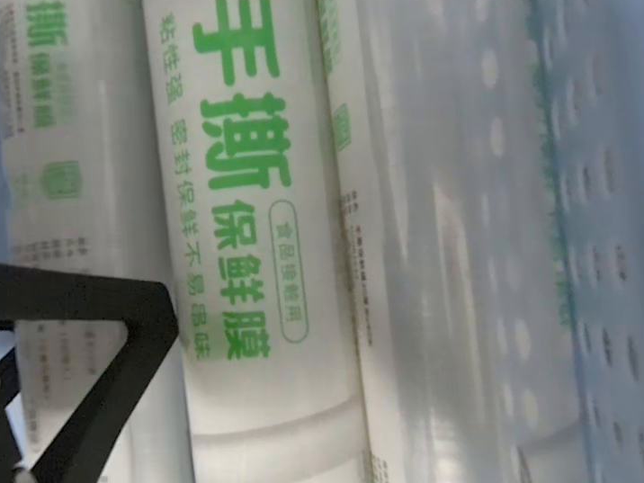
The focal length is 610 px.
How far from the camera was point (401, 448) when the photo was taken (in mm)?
139

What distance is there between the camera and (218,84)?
5.82 inches

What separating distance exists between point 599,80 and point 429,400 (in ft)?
0.220

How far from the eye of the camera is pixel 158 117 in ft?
0.514

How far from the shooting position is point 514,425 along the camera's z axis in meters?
0.132

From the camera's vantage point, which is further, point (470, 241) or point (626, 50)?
point (470, 241)

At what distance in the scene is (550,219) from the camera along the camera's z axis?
0.140 metres

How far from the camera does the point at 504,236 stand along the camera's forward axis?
0.138 metres

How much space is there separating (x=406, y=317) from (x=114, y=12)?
10.7 centimetres

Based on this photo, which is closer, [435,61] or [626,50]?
[626,50]

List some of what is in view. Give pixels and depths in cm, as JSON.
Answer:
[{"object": "wall-side roll", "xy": [431, 233], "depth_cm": 13.9}]

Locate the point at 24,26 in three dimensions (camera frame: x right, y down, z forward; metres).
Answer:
(-0.080, -0.053, 0.156)

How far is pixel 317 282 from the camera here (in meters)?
0.148

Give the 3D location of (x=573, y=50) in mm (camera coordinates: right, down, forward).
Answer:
(45, -32, 121)

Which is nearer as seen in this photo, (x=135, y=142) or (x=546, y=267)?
(x=546, y=267)

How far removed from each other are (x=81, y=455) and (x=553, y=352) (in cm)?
10.3

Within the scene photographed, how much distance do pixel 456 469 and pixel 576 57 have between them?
80mm

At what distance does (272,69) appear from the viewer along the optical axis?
0.490ft
